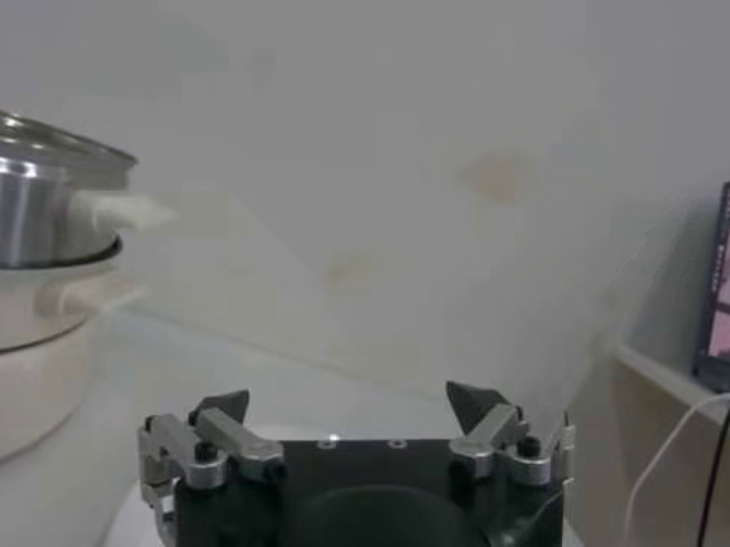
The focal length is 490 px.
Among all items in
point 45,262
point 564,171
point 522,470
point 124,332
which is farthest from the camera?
point 564,171

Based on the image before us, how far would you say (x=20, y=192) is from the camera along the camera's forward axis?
0.270m

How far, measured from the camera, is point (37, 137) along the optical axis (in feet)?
1.439

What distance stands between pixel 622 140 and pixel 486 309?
0.281m

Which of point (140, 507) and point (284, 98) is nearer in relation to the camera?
point (140, 507)

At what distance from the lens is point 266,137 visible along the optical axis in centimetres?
63.6

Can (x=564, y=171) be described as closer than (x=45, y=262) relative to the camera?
No

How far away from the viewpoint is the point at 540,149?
66.1 cm

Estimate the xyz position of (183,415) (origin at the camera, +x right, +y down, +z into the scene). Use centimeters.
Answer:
(-17.3, 13.5, 45.2)

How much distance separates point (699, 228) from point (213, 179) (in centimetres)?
66.1

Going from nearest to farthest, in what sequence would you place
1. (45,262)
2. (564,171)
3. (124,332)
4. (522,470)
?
(522,470), (45,262), (124,332), (564,171)

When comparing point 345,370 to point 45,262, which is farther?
point 345,370

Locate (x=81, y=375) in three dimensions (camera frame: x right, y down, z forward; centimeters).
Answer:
(-23.0, 8.2, 37.7)

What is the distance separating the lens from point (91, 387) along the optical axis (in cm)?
44.6

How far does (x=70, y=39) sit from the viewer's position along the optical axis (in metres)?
0.603

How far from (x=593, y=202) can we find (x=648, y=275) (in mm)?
133

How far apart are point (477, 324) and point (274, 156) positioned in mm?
361

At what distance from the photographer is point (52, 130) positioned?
459mm

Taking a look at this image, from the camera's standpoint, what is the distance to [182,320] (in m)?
0.660

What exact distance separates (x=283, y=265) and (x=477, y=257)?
26.5cm

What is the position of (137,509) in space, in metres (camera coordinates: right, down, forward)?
(-0.145, 0.150, 0.297)

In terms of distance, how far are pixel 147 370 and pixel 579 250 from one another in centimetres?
57.1

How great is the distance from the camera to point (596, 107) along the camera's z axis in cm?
65.7
